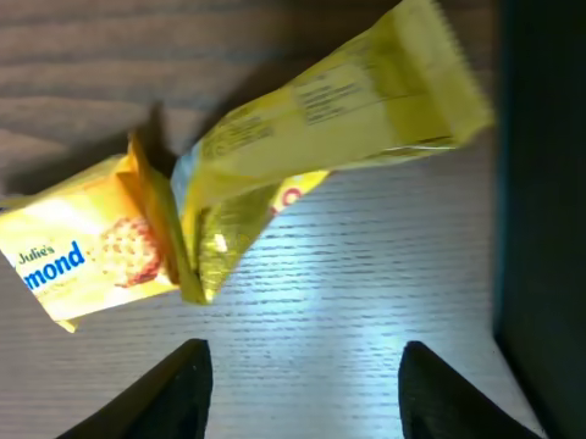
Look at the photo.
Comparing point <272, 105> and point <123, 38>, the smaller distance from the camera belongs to point <272, 105>.
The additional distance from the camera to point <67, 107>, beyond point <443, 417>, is 8.5 cm.
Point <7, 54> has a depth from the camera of 14.6 cm.
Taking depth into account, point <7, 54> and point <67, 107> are 2.7 cm apart.
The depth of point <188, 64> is 14.0 cm.
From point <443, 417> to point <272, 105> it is 8.9 cm.
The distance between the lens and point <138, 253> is 14.1 cm.
